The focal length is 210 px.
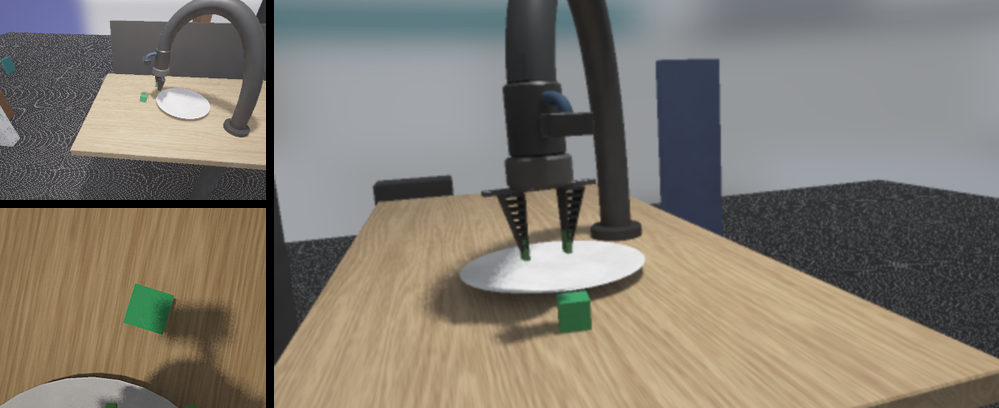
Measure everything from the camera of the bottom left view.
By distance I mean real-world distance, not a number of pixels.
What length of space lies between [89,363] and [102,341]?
23 millimetres

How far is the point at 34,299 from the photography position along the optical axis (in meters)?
0.199

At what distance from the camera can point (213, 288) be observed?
0.194 m

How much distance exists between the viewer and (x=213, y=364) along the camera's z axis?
0.632 feet

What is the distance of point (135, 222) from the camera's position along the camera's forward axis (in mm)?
198

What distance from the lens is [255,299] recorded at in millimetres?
193

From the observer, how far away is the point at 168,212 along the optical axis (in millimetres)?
197

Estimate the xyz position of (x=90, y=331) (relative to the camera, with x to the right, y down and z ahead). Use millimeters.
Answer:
(-39, 22, 197)

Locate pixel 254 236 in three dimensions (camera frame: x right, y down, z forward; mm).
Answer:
(113, -66, 194)

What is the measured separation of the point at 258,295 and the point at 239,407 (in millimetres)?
106

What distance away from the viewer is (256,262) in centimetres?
19.4

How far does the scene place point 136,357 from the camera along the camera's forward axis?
19.5 cm

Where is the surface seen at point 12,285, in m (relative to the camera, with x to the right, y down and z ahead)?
(-0.111, -0.020, 0.200)

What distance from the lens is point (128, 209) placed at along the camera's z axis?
0.198m
